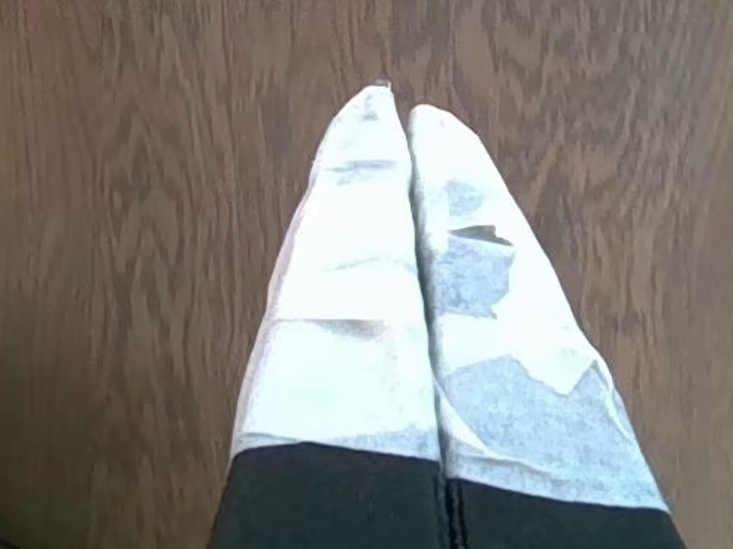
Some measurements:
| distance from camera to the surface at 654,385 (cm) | 64.0 |
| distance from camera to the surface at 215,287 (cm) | 62.4 |
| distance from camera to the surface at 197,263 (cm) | 62.2 |
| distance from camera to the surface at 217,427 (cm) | 63.3 |
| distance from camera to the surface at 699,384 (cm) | 64.1 |
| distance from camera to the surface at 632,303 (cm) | 63.5 |
